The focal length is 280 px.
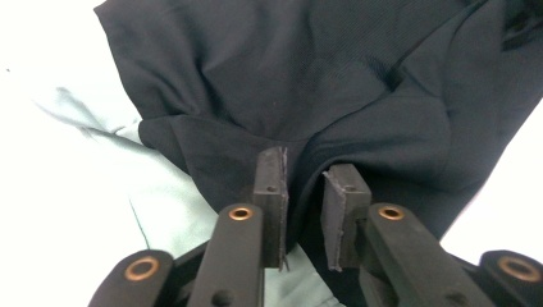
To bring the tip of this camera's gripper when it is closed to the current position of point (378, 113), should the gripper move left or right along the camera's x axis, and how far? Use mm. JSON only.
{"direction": "right", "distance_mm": 40}

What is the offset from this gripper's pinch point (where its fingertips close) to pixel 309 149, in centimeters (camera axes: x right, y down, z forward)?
(0.7, -0.9, 1.0)

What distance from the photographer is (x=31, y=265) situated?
135mm

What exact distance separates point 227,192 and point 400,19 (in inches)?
5.58

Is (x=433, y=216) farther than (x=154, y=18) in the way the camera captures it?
No

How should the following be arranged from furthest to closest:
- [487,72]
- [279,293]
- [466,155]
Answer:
1. [487,72]
2. [466,155]
3. [279,293]

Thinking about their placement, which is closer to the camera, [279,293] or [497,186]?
[279,293]

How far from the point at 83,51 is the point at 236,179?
0.129m

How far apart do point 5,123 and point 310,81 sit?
0.214 meters

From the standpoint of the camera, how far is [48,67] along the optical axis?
0.164m

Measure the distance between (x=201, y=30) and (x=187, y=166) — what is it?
0.090m

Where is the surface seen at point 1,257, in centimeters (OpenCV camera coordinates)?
(-13.6, 5.3, 13.9)

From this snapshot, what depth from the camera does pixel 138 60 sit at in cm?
16.0

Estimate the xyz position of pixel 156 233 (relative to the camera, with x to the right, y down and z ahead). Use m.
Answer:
(-0.057, 0.040, 0.137)

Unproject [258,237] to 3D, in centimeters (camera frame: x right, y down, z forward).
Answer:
(-0.3, 1.9, 6.3)

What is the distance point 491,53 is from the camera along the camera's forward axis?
0.481ft

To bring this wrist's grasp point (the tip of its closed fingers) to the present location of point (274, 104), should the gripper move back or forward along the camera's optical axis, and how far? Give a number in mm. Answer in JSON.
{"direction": "forward", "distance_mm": 34}

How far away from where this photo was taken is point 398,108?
0.130m

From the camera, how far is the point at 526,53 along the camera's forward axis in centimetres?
15.1

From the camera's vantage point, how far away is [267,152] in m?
0.117

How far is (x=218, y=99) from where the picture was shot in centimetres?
15.3

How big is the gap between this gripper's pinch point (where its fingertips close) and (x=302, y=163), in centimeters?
0.8

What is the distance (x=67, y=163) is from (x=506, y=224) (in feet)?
0.768

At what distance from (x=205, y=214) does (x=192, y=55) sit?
9.1cm

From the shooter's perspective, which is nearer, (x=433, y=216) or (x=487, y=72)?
(x=433, y=216)

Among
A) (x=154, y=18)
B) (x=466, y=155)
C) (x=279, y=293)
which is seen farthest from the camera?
(x=154, y=18)

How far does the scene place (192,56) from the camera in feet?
0.521
